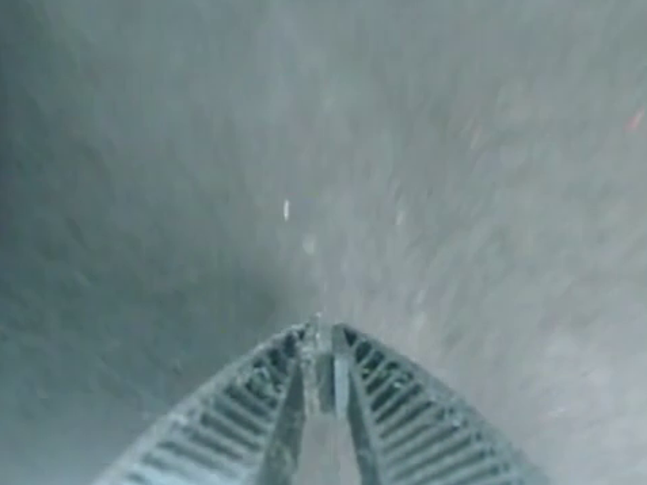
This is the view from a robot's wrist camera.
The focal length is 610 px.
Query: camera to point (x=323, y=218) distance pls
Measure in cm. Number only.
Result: 18
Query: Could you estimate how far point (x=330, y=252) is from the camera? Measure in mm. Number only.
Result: 180
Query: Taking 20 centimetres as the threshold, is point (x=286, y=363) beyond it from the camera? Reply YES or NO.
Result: NO
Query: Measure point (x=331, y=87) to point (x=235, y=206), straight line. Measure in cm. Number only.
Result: 4
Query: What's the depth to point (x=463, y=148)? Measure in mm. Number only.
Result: 178
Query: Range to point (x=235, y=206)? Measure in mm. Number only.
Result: 177
